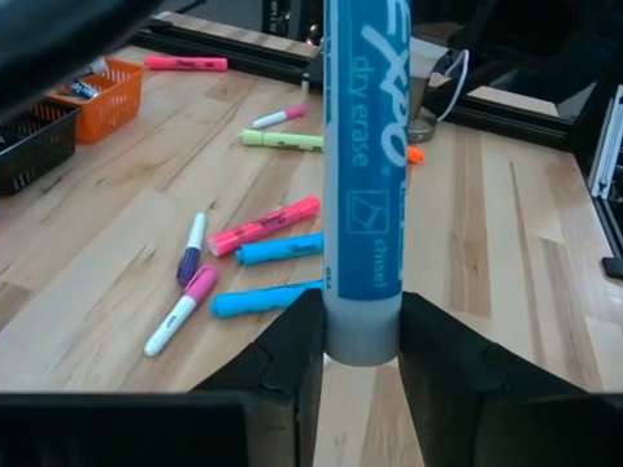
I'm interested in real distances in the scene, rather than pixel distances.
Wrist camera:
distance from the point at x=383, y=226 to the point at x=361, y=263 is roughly 9 millimeters
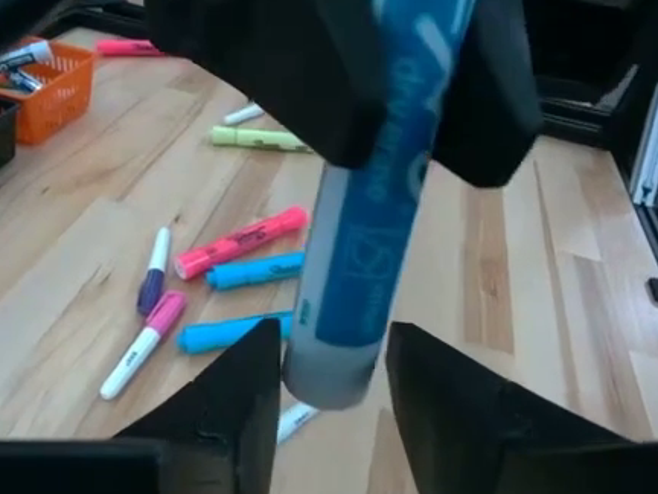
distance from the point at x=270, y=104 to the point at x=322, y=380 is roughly 51 millimeters
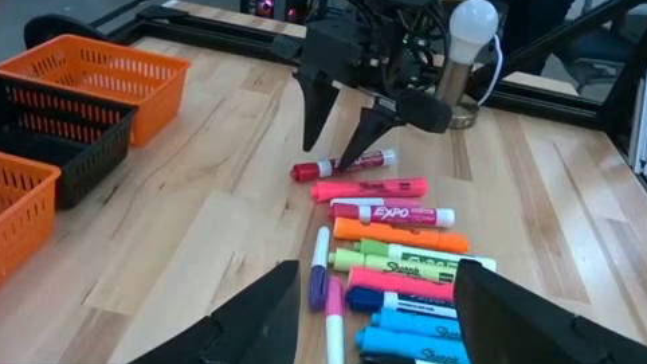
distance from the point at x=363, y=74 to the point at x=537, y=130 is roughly 354 millimeters
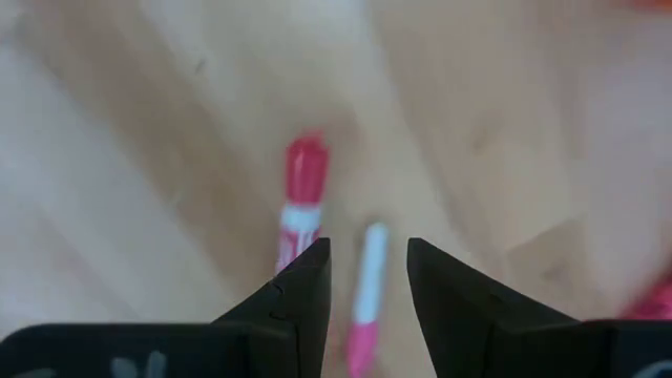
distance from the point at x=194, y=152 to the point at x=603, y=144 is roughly 195 millimeters
